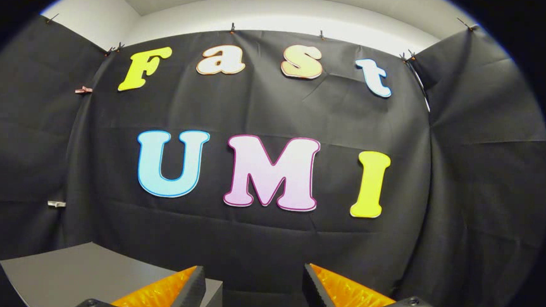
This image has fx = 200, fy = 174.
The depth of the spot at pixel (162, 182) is 75.3 cm.
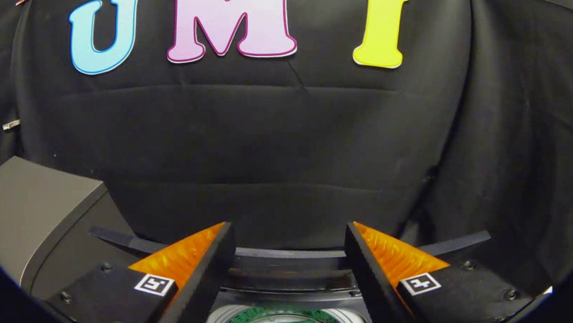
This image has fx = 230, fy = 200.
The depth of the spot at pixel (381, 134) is 67.4 cm.
